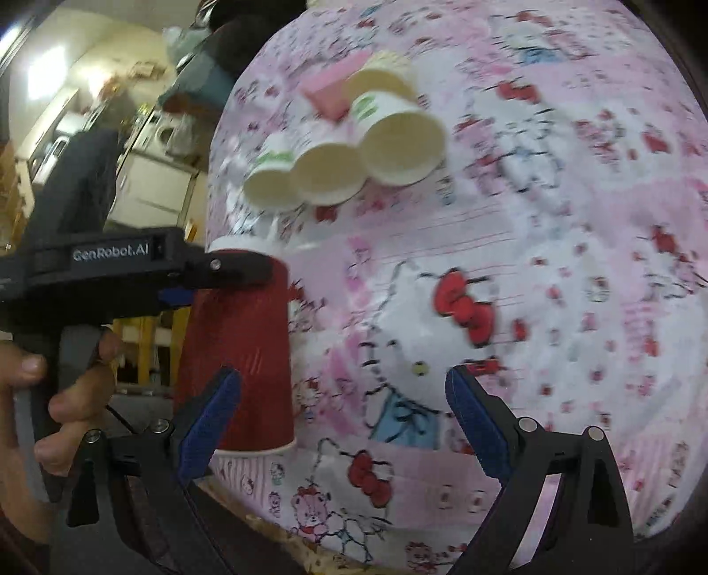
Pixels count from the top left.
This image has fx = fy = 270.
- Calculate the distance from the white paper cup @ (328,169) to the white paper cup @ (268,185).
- About 8.1 cm
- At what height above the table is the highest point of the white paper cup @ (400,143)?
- About 7.3 cm
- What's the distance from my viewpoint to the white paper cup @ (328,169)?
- About 22.1 cm
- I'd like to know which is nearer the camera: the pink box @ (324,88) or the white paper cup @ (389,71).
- The white paper cup
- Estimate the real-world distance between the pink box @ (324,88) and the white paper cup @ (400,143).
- About 15.2 cm
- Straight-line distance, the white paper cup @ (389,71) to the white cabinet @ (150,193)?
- About 262.9 cm
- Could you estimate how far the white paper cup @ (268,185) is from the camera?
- About 26.7 cm
